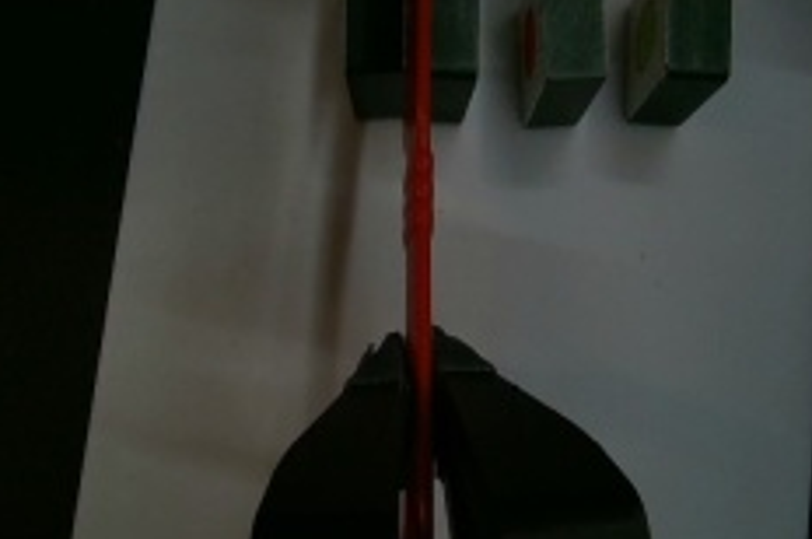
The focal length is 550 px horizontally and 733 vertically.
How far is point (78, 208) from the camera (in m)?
0.218
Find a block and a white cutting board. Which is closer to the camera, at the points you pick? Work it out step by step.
Block: at (680, 19), depth ≈ 17.9 cm
White cutting board: at (659, 288), depth ≈ 20.9 cm
Comparison: 17.9 < 20.9
Closer: block
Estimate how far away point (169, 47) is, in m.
0.219
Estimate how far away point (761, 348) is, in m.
0.207
